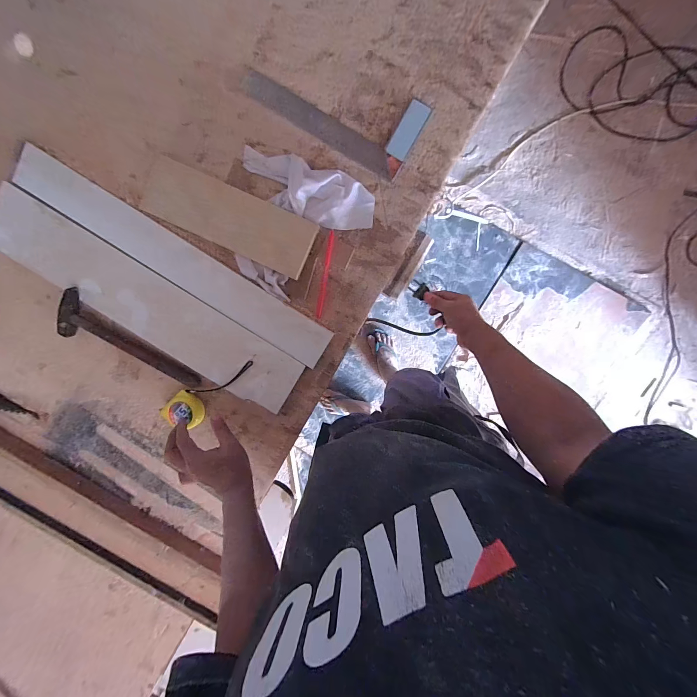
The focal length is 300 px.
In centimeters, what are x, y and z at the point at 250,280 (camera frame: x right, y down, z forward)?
(-17.6, -12.2, 54.1)

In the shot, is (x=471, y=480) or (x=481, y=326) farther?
(x=481, y=326)

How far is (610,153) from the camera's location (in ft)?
4.051

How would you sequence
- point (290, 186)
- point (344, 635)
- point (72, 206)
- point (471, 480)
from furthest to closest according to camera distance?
point (72, 206), point (290, 186), point (471, 480), point (344, 635)

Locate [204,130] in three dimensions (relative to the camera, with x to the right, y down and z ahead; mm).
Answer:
(-253, -384, 532)

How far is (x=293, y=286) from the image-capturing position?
0.538m

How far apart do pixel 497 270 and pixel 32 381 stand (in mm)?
1476

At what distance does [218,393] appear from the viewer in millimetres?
595

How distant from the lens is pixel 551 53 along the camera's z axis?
1152 mm

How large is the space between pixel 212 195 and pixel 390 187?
31.6 cm

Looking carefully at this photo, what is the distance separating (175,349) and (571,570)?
2.043 ft

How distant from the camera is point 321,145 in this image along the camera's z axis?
51.8 cm

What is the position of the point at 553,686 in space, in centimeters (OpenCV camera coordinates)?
(8.3, 13.6, 12.2)

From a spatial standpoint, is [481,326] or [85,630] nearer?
[481,326]

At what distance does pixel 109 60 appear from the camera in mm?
530

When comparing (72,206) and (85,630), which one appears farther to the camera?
(85,630)

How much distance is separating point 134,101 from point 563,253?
1461 millimetres

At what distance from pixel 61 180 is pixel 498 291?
136.3 cm

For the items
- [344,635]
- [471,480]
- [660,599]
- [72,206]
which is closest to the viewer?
[660,599]

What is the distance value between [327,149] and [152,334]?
0.466 metres

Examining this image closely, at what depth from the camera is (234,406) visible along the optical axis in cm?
60.5

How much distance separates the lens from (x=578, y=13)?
119.8cm

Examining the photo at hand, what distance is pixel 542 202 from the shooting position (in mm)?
1256
